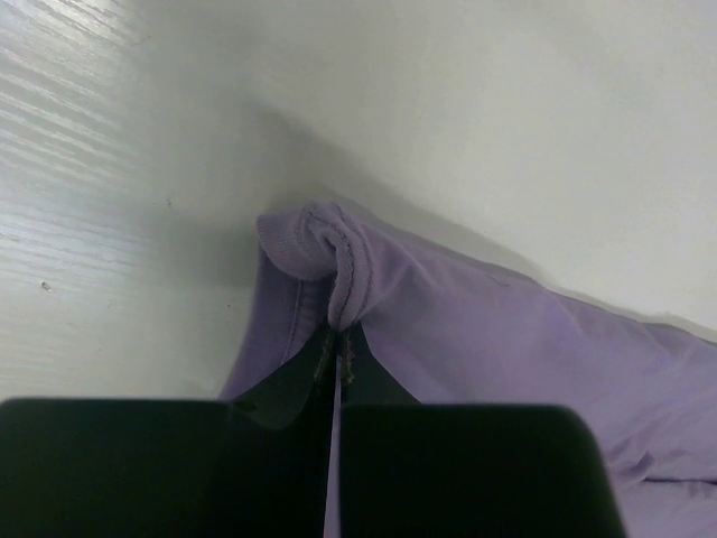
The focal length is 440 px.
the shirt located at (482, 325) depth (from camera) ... 0.18 m
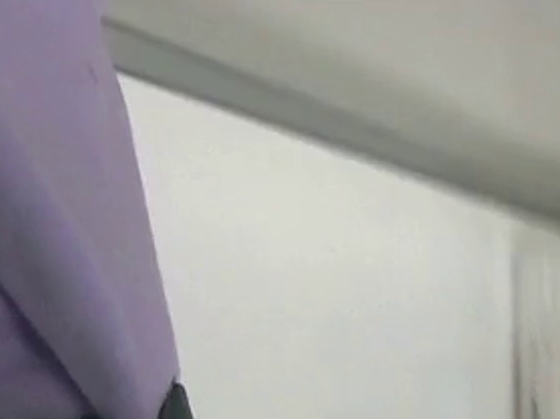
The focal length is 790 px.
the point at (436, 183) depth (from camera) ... 0.64 m
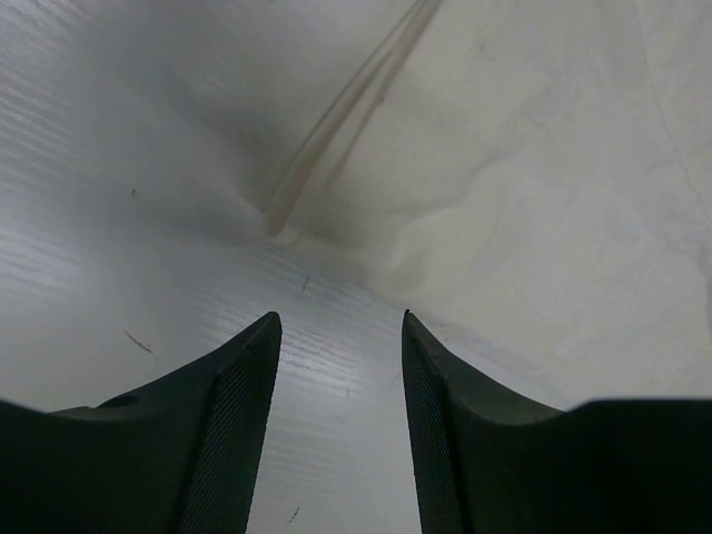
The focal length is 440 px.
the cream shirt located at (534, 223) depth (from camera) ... 0.23 m
